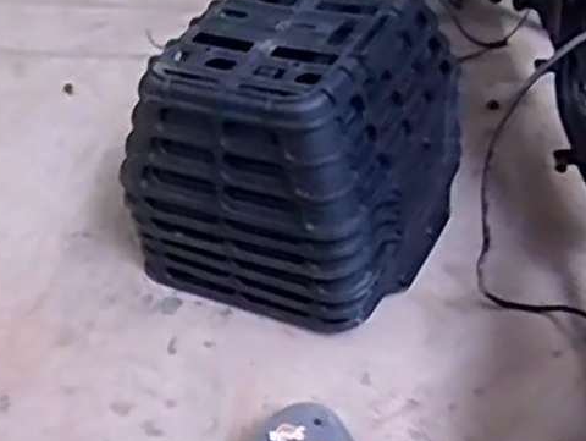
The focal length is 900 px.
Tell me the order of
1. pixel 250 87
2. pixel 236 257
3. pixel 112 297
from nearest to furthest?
pixel 250 87 < pixel 236 257 < pixel 112 297

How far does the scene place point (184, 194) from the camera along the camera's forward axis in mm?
842

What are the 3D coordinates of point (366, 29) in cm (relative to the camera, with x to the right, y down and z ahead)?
(6.7, -17.2, 82.3)

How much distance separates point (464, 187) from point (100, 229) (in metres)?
0.415

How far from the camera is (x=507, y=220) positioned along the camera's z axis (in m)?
0.993

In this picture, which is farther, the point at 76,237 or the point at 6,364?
the point at 76,237

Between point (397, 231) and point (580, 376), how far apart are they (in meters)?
0.217

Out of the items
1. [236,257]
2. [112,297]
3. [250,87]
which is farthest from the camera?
[112,297]

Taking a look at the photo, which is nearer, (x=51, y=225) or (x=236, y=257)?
(x=236, y=257)

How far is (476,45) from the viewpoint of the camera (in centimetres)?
129.7

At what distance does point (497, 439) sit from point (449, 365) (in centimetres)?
9.1

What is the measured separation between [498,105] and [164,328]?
55.6 centimetres

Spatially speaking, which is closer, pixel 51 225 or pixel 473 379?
pixel 473 379

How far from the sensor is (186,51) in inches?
33.95

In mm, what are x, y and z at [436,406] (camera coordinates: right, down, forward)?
(130, 169, 820)

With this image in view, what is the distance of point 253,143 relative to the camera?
2.555 feet

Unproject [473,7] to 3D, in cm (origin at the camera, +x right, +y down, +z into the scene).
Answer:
(26.9, -31.7, 136.7)

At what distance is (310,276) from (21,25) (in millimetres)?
799

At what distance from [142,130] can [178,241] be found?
0.393 feet

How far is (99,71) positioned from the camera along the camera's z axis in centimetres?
133.9

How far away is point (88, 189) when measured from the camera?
107.8 cm

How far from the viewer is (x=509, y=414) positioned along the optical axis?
81.3 centimetres

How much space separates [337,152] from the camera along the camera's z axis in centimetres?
78.0
